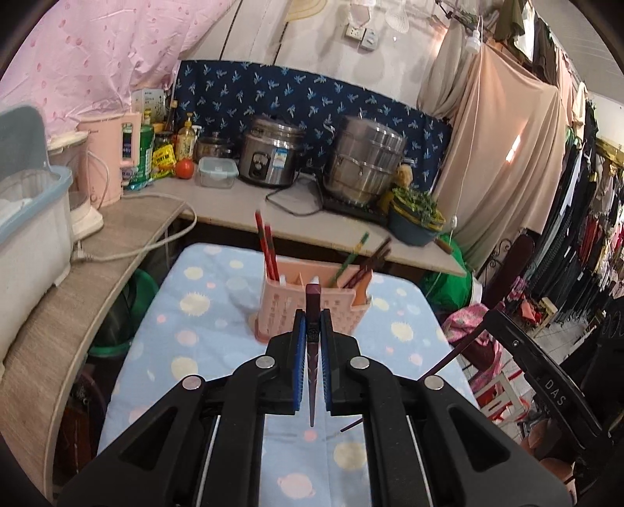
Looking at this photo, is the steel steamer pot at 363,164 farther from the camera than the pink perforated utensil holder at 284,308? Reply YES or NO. YES.
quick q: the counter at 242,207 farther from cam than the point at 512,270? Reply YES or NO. NO.
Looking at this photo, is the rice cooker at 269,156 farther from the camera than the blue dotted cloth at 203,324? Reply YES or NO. YES.
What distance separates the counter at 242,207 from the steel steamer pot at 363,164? 43.5 centimeters.
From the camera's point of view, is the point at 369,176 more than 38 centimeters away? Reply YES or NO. YES.
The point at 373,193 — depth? 87.3 centimeters.
